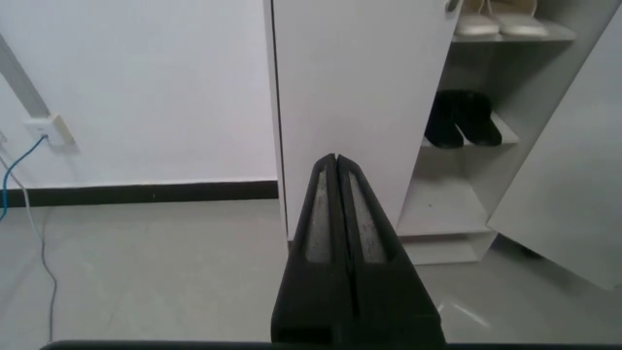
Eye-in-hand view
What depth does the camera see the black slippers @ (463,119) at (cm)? 60.4 cm.
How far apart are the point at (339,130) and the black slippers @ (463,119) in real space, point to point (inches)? 11.4 in.
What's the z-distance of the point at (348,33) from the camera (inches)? 14.5 in.
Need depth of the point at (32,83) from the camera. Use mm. 633 mm.
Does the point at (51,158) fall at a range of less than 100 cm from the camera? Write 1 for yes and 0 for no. 1
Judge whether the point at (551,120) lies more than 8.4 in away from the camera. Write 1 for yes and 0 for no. 1
